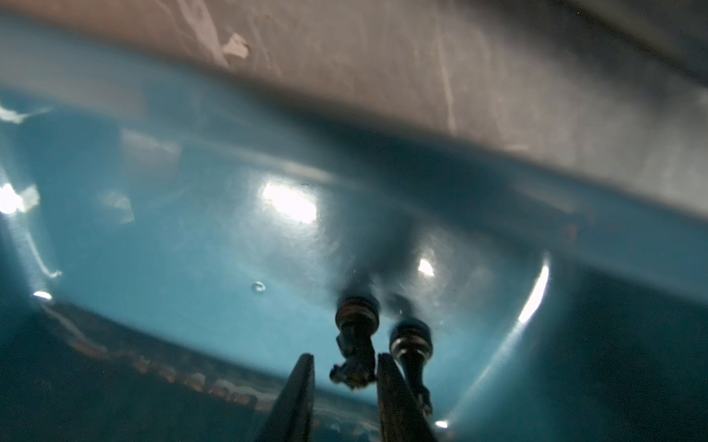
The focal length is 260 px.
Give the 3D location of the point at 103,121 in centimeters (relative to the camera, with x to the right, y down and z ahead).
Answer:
(-8.5, -3.2, 8.6)

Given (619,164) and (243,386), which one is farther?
(243,386)

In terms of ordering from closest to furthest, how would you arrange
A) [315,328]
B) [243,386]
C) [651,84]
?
1. [651,84]
2. [315,328]
3. [243,386]

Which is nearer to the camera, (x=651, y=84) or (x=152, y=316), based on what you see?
(x=651, y=84)

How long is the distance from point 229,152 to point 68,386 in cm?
14.0

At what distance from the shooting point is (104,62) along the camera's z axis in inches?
3.17

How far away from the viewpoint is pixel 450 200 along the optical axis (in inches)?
3.50

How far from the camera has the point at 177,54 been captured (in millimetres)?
79

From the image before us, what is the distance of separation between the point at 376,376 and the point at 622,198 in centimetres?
9.4

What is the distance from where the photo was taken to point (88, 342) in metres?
0.134

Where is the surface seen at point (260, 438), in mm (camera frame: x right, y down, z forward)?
(-21, 46, 60)

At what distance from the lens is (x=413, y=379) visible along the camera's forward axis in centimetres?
10.0

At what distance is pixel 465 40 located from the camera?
0.232ft

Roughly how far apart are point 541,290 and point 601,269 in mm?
19

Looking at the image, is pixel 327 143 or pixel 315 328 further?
pixel 315 328

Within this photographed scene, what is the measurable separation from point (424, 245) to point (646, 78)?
7.1 centimetres

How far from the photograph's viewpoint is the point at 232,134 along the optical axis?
0.084 metres

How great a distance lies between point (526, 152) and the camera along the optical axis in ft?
0.269

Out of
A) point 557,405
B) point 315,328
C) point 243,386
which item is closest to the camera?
point 557,405

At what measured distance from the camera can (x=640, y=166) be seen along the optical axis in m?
0.081

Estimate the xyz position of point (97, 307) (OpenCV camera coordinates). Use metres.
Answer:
(-0.130, 0.041, 0.129)

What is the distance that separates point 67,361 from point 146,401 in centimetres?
4.4

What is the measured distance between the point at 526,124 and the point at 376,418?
14.4cm
